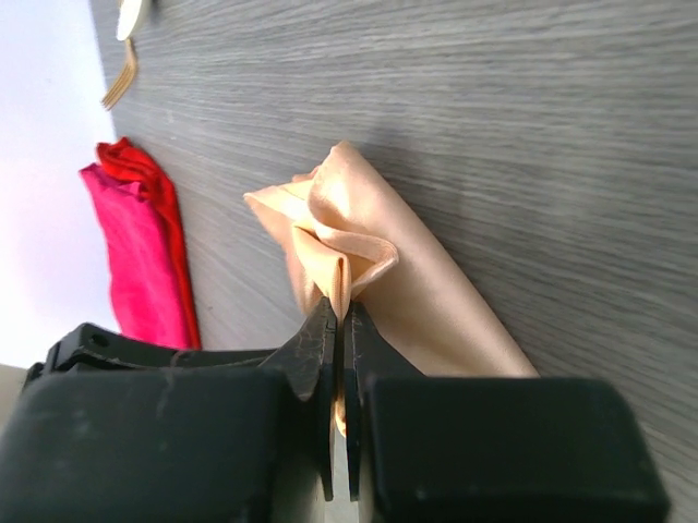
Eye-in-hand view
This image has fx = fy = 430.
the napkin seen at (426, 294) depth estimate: 0.149 m
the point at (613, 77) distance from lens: 0.100 m
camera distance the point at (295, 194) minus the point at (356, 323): 0.061 m
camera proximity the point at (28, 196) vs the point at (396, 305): the point at (396, 305)
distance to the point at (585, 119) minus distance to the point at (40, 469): 0.077 m
